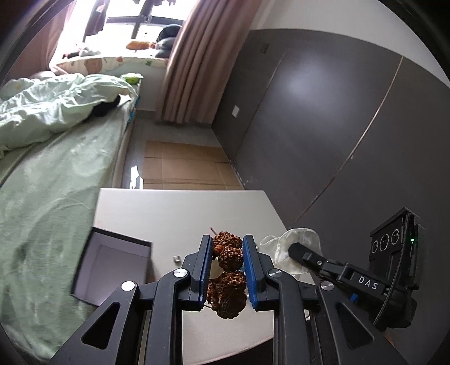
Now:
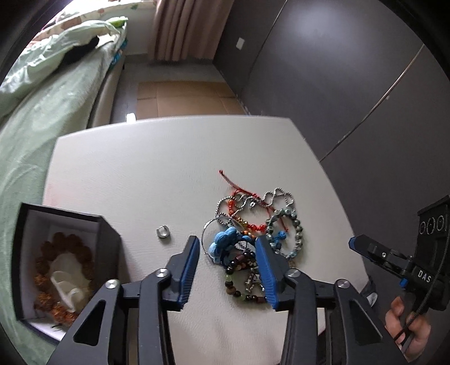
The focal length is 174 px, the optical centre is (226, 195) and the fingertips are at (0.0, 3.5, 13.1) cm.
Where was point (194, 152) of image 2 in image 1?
[195, 216]
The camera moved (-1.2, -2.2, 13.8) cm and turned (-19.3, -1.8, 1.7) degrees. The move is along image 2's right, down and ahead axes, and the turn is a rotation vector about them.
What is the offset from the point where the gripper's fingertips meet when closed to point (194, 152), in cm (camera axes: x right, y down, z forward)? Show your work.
Match in image 1: (195, 216)
Lens distortion: small
Without the rotation = (195, 216) rotated by (19.3, 1.8, -1.7) degrees = (200, 158)
Shift in x = 200 - 194 = 6 px, too small to triangulate
Depth by eye ≈ 21.5 cm
Right of the camera = (x - centre x) × depth / focal length = (194 - 226) × 21.5 / 174 = -4.0 cm
Down from the camera = (y - centre y) × depth / focal length = (152 - 195) × 21.5 / 174 = -5.3 cm
Offset = (right, down, depth) - fingertips = (-4.0, -5.3, 21.5) - (0.0, 3.5, 13.1) = (-4.0, -8.8, 8.4) cm
Between the fingers? no
